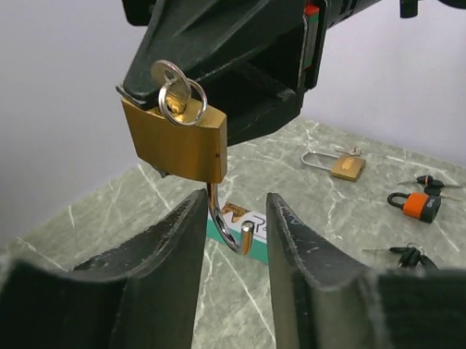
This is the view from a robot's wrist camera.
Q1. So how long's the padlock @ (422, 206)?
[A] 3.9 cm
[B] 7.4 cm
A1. B

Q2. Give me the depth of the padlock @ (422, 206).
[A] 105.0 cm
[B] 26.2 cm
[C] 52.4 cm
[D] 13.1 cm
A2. C

